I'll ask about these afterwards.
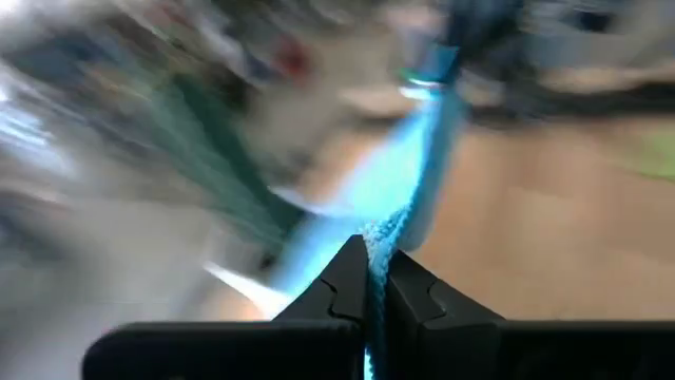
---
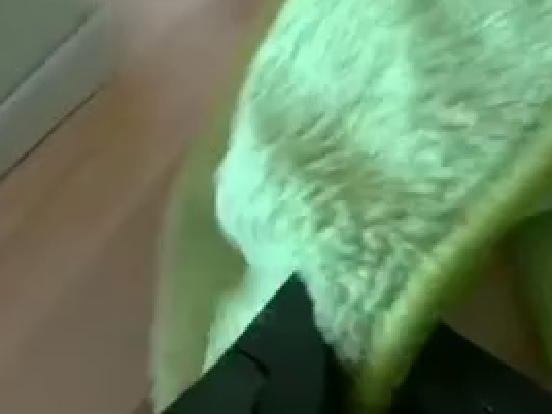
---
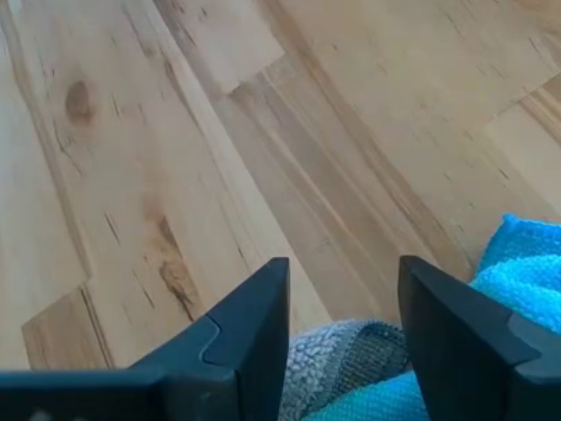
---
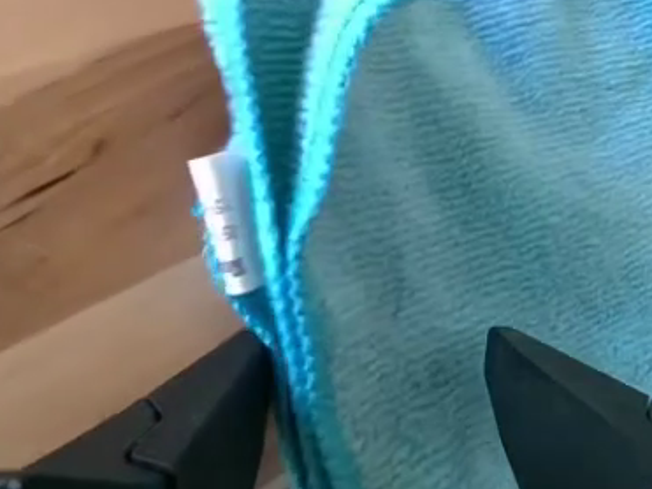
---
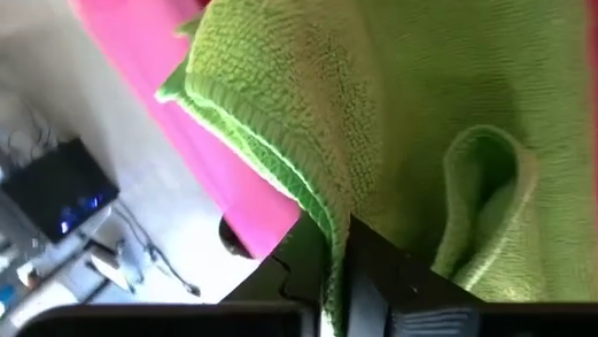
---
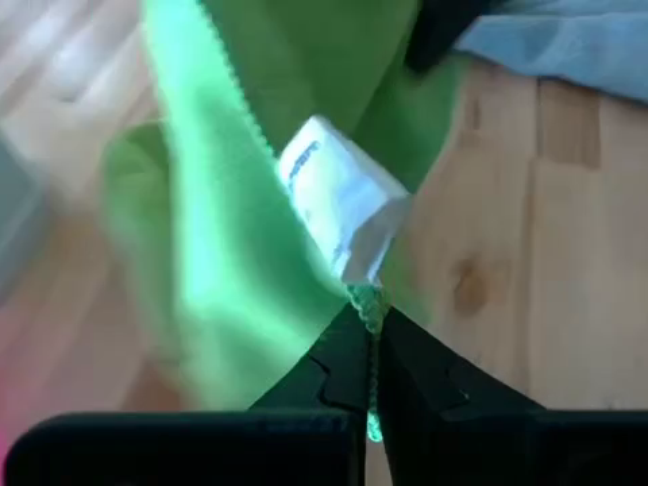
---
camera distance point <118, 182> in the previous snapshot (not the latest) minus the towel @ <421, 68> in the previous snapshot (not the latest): 224.1 cm
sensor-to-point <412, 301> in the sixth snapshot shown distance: 23.1 cm
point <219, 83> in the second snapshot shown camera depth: 23.8 cm
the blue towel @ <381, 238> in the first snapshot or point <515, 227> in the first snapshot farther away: point <515, 227> in the first snapshot
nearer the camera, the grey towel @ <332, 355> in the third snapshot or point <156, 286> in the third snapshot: the grey towel @ <332, 355> in the third snapshot
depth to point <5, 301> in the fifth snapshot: 232.9 cm
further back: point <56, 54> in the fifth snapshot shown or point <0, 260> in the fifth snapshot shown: point <0, 260> in the fifth snapshot shown
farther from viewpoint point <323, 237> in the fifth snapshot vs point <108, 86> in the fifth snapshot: point <108, 86> in the fifth snapshot
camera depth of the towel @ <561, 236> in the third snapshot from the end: 13.4 cm
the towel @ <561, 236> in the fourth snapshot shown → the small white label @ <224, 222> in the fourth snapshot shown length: 8.3 cm
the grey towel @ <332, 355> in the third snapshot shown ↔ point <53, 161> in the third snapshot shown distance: 18.8 cm
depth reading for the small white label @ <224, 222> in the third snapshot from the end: 9.5 cm
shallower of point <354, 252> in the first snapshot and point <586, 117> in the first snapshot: point <354, 252> in the first snapshot
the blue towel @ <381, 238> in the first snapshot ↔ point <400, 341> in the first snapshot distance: 3.3 cm
